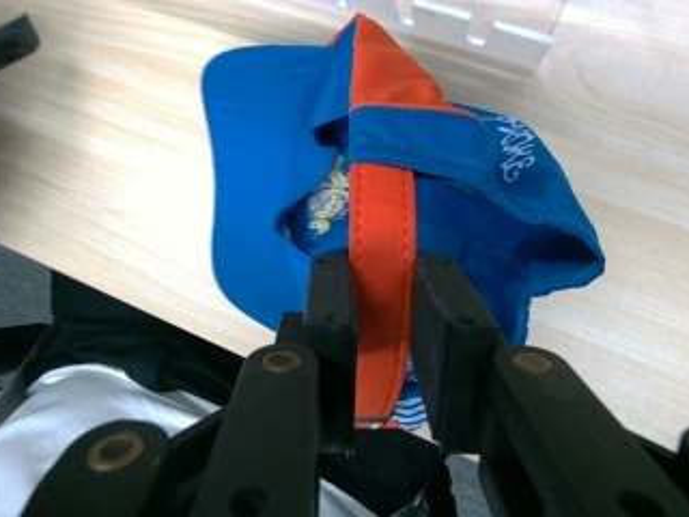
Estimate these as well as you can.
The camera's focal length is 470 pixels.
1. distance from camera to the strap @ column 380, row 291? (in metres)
About 0.113 metres
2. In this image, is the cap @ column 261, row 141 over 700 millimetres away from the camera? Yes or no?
No
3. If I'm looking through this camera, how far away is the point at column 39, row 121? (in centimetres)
About 36.3 centimetres
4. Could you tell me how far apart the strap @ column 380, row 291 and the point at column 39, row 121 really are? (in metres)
About 0.371 metres
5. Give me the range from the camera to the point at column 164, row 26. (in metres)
About 0.325 metres
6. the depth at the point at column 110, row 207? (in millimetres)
About 360 millimetres
